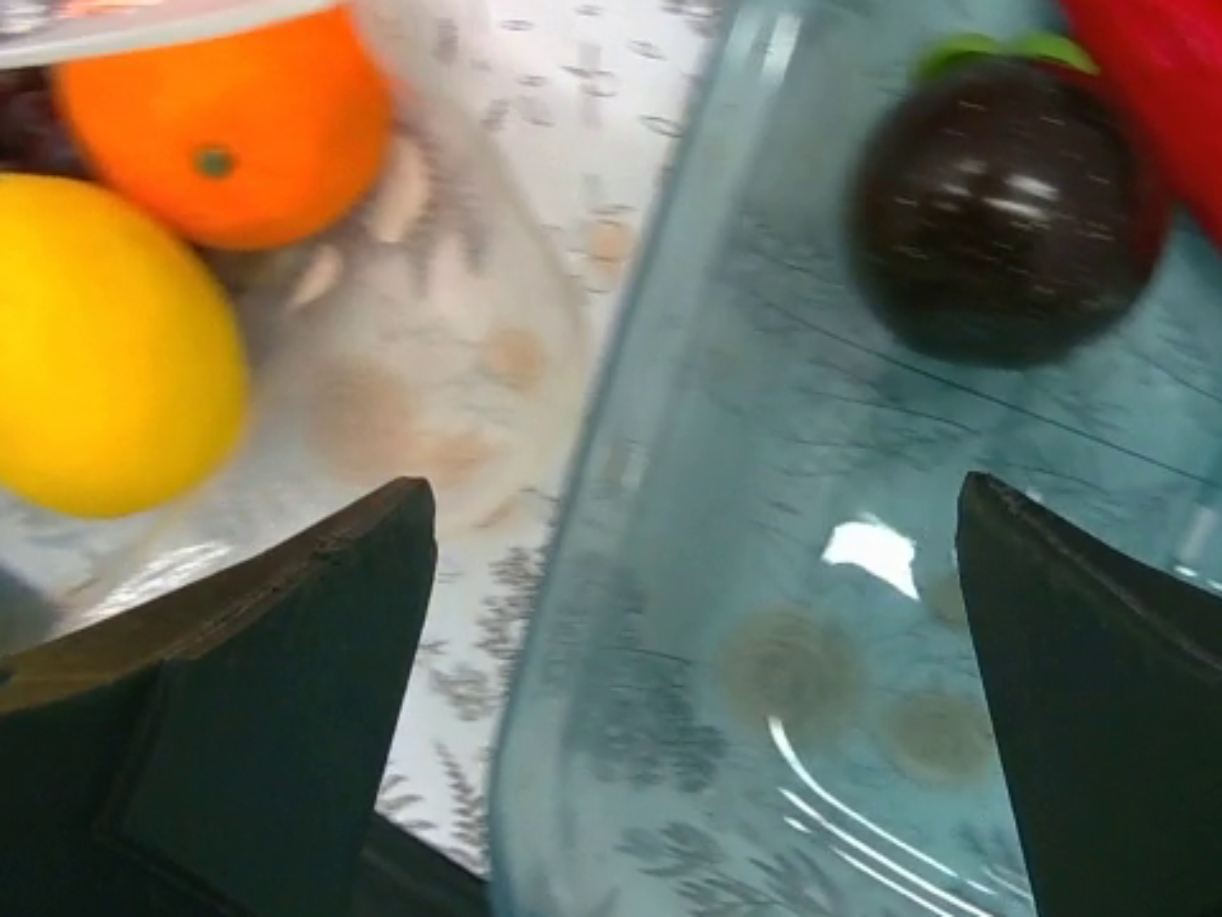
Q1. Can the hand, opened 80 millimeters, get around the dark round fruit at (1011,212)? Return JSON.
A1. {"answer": true}

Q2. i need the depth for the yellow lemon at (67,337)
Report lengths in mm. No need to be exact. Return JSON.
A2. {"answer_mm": 209}

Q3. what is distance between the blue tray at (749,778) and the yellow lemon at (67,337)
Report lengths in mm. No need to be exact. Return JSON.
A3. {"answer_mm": 201}

